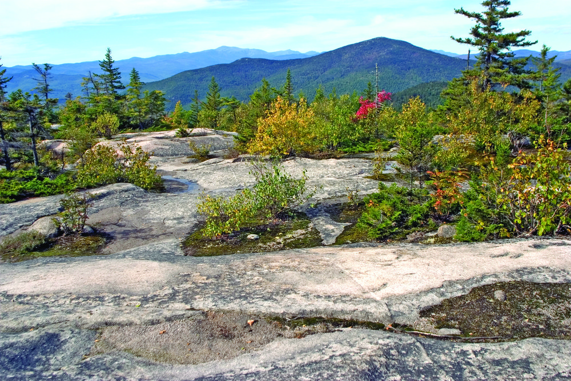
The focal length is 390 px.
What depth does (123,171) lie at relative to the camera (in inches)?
650

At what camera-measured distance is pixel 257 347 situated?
4.53 m

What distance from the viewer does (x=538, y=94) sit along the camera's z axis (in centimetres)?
2814

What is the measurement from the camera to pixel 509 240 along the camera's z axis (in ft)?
23.6

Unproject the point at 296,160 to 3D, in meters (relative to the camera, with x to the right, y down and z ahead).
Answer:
(0.52, -1.39, 18.12)

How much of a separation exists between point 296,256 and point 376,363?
3513 mm

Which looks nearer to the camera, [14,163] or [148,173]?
[148,173]

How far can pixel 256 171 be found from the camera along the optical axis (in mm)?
16484

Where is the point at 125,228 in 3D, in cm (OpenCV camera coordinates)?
(-449, 106, 1090)

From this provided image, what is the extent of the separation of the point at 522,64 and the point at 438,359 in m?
38.3

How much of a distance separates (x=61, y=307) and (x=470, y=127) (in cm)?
1919

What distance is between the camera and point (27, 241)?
952cm

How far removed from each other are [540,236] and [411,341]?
436 cm

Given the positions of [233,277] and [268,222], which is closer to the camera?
[233,277]

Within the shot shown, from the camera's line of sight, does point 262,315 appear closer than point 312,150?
Yes

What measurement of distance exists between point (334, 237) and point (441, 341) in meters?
4.82

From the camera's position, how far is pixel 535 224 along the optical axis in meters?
7.47

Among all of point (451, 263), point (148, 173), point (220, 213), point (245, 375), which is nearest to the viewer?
point (245, 375)

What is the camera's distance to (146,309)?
5.38 meters

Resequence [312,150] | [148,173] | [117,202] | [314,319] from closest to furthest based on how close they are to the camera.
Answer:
[314,319] → [117,202] → [148,173] → [312,150]

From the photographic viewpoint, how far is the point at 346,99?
123 feet

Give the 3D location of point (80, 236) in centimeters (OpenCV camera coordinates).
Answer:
(-535, 121, 1012)

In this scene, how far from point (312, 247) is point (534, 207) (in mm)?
4441
